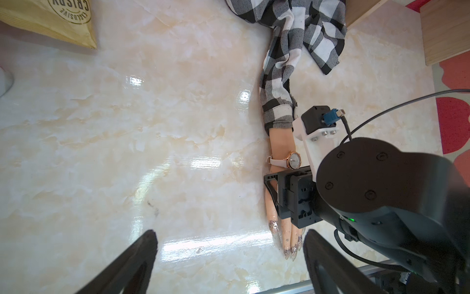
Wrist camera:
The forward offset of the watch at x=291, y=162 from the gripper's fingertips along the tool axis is 16.8 cm.
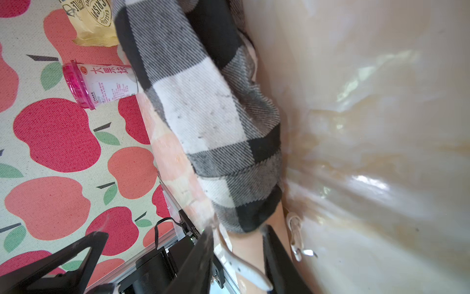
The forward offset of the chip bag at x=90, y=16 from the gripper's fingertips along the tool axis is 27.2 cm.
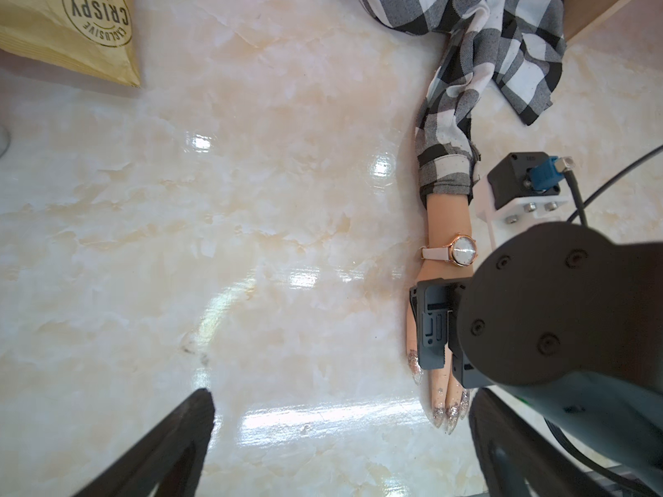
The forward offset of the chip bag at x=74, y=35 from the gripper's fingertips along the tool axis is 20.6 cm.
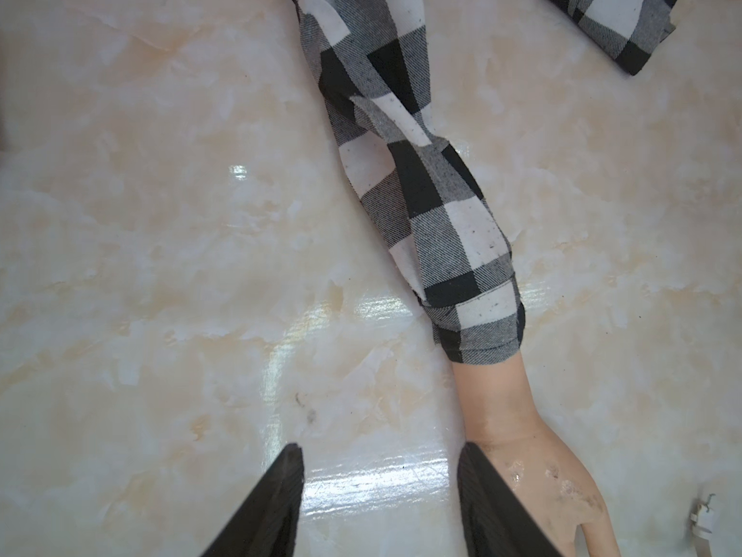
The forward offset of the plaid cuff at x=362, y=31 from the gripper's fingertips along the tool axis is 17.5 cm.
